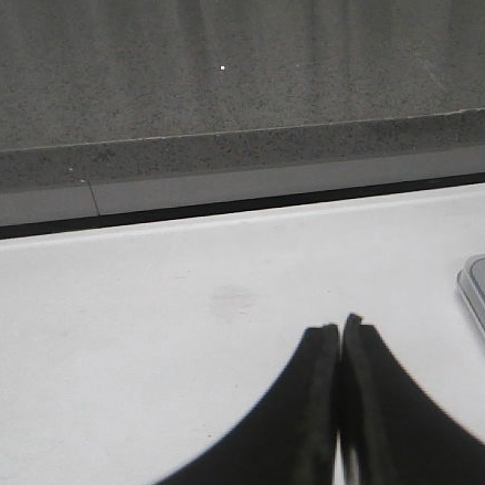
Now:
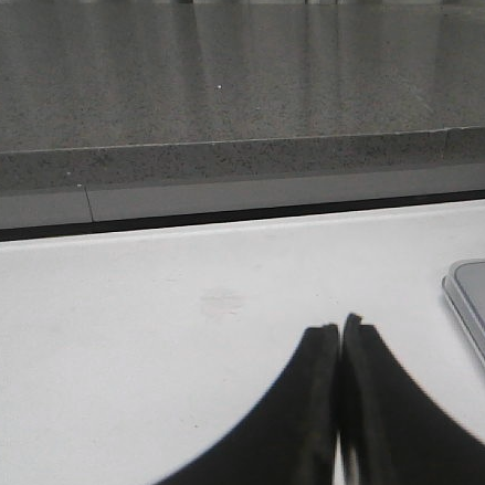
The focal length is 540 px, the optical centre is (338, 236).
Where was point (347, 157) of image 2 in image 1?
[357, 144]
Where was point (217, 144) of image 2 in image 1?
[221, 135]
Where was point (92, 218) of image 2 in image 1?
[97, 212]
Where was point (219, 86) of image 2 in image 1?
[222, 67]
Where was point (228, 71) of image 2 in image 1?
[231, 49]
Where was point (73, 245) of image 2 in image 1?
[80, 241]
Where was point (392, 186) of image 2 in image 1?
[405, 170]
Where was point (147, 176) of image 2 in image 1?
[151, 169]
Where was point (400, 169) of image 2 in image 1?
[413, 153]
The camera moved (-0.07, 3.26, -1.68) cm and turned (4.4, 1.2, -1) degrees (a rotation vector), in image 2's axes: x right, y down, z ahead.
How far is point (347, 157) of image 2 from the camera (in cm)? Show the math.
Match in image 1: (357, 144)
Lens distortion: small
Corrected for the turn = (357, 144) rotated by (-4.4, -1.2, 1) degrees = (347, 186)
Shift in y = 186 - 157 = 29 px
Pixels from centre = 186 - 236 = -50 px
Depth = (focal length · move down - pixels from centre · move ahead) / shift = (540 · 3.26 - (-50) · (-1.68)) / 29 = (1760.4 - 84) / 29 = 1676.4 / 29 = 57.8 cm
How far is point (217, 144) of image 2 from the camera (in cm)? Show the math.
Match in image 1: (221, 135)
Lens distortion: small
Corrected for the turn = (221, 135) rotated by (-4.4, -1.2, 1) degrees = (212, 175)
Shift in y = 175 - 144 = 31 px
Pixels from centre = 175 - 236 = -61 px
Depth = (focal length · move down - pixels from centre · move ahead) / shift = (540 · 3.26 - (-61) · (-1.68)) / 31 = (1760.4 - 102.48) / 31 = 1657.92 / 31 = 53.5 cm
